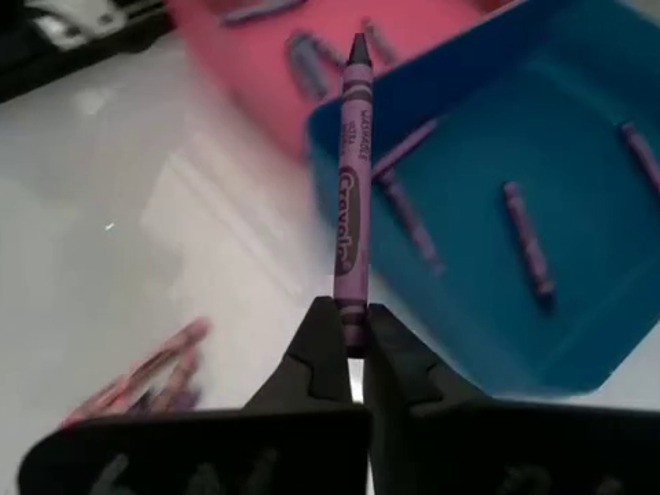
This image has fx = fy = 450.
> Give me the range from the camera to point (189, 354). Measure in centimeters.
Roughly 24.6 centimeters from the viewpoint.
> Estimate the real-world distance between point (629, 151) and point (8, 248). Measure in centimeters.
Around 43.0 centimeters.
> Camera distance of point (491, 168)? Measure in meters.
It's about 0.319 meters away.
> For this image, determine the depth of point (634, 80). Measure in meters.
Maybe 0.332 meters.
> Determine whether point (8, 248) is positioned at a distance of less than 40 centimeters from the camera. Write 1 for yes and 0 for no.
1
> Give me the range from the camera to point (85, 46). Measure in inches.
Looks like 12.7 inches.
